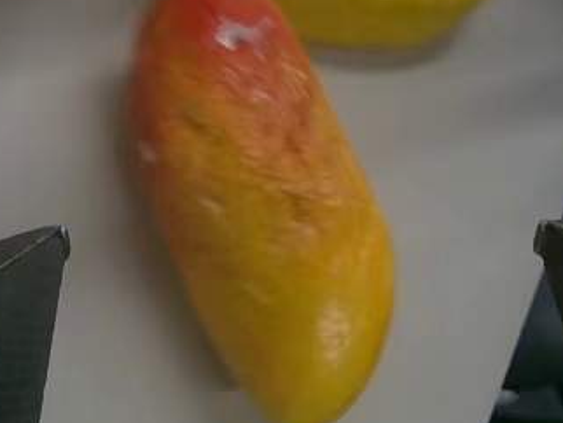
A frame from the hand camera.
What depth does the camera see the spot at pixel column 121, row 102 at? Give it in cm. 18.2 centimetres
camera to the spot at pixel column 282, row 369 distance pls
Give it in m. 0.142 metres
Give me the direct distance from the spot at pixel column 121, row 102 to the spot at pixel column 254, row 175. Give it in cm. 5.5 centimetres
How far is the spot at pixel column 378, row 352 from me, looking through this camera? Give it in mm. 153 millimetres
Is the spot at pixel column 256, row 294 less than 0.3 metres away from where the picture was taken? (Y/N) Y
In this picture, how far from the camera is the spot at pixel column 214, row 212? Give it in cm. 14.6 centimetres
